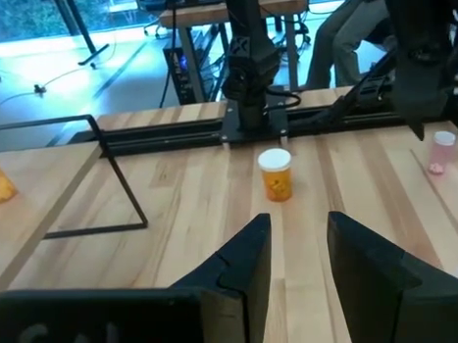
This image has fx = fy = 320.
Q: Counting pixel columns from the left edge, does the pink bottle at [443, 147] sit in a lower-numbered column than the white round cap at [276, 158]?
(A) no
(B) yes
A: (A) no
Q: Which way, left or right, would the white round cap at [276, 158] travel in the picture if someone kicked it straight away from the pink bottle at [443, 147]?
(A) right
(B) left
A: (B) left
